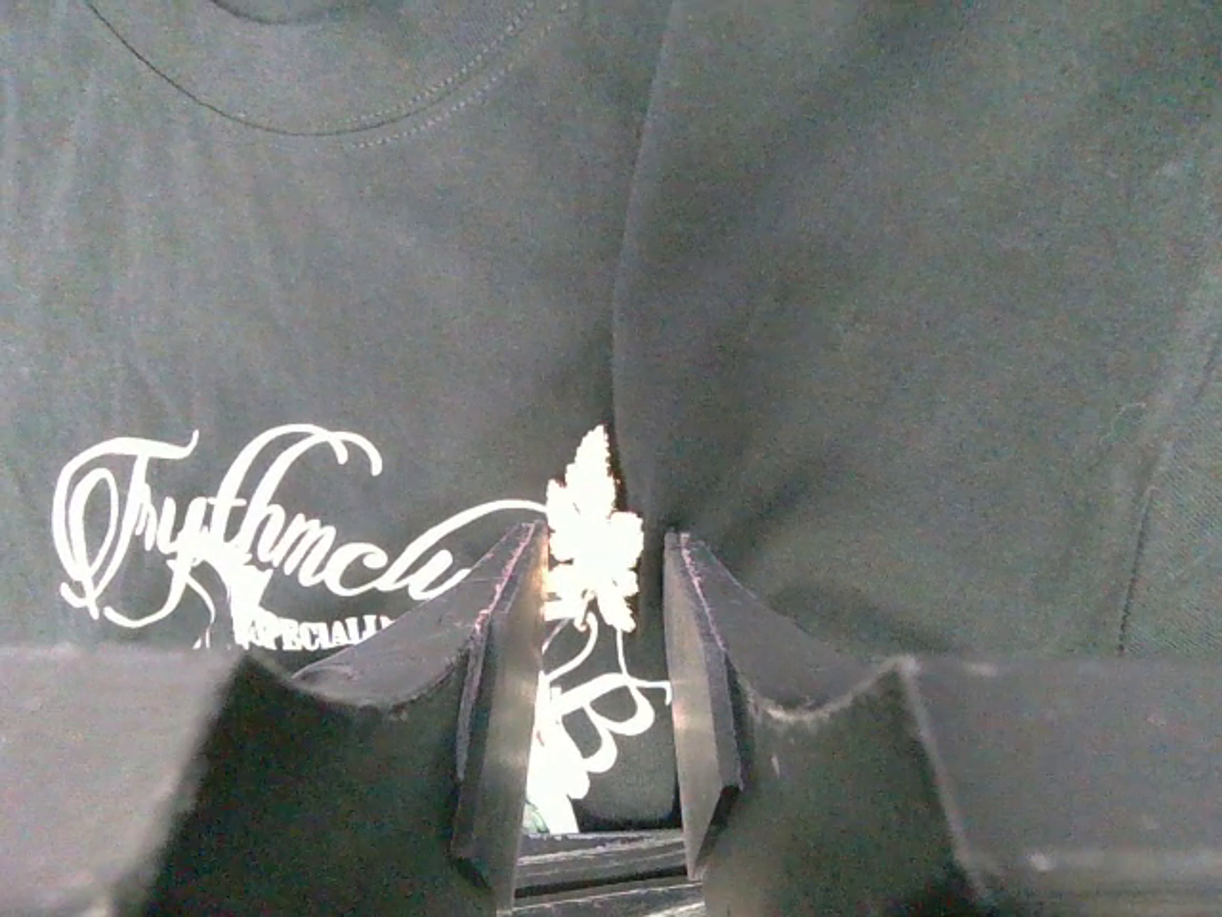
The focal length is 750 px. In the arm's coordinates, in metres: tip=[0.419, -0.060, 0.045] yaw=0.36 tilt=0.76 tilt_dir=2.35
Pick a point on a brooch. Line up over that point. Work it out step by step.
Brooch: pixel (592, 526)
Going straight down, the gripper lands at: (625, 528)
Error right in the picture ≈ -0.008 m
Error up in the picture ≈ 0.000 m
Picture right, in the arm's axes = (cos(yaw), sin(yaw)) = (cos(0.36), sin(0.36)) = (0.936, 0.352)
Picture up, in the arm's axes = (-sin(yaw), cos(yaw)) = (-0.352, 0.936)
Move = error right · picture right + error up · picture up = -0.008 · (0.936, 0.352) + 0.000 · (-0.352, 0.936) = (-0.007, -0.003) m
Target = tip + move = (0.419, -0.060) + (-0.007, -0.003) = (0.412, -0.063) m
Distance to move = √((-0.007)² + (-0.003)²) = 0.008 m
Lined up to begin with (within 0.02 m)? 0.008 < 0.02, so yes
